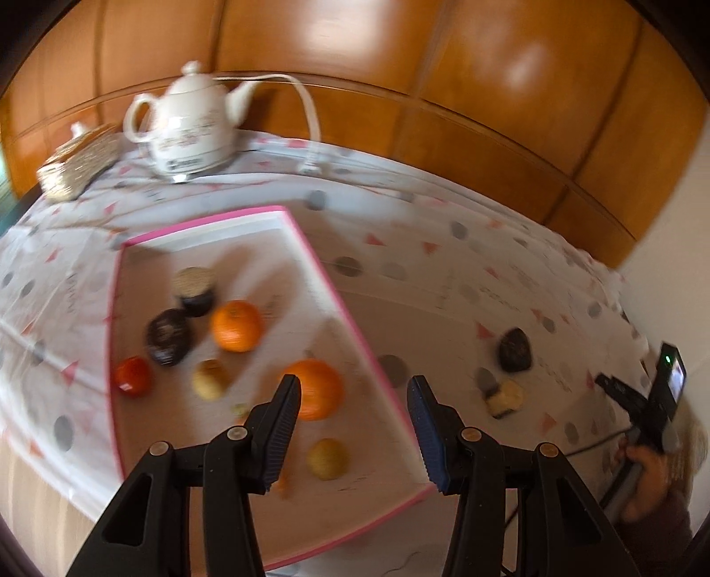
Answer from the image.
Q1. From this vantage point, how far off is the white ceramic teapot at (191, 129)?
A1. 10.8 in.

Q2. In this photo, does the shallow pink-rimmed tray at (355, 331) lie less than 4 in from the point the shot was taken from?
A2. No.

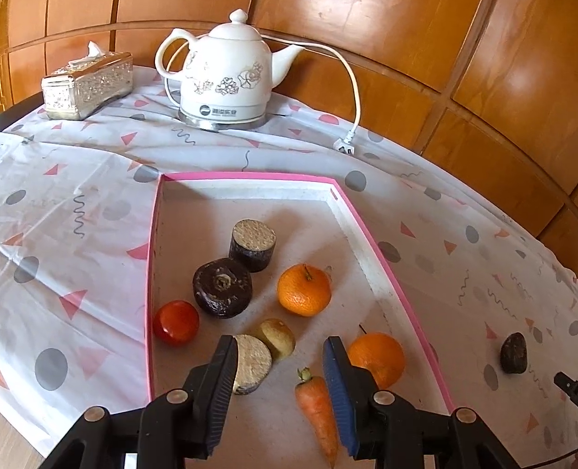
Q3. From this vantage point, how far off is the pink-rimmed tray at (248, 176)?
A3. 11.0 in.

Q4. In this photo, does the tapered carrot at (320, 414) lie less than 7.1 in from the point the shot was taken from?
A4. Yes.

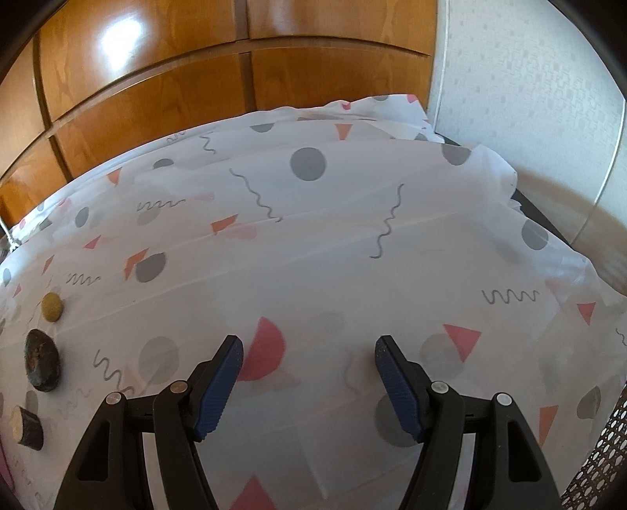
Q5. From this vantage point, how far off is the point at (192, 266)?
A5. 6.2 in.

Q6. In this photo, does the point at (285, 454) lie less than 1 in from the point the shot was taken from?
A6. No.

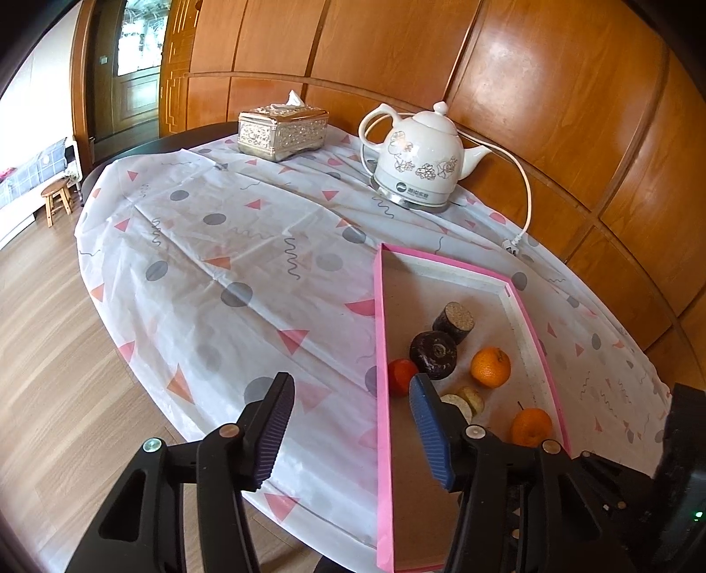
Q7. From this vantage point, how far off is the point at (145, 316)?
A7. 7.9 in.

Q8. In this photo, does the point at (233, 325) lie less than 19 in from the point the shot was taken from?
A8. Yes.

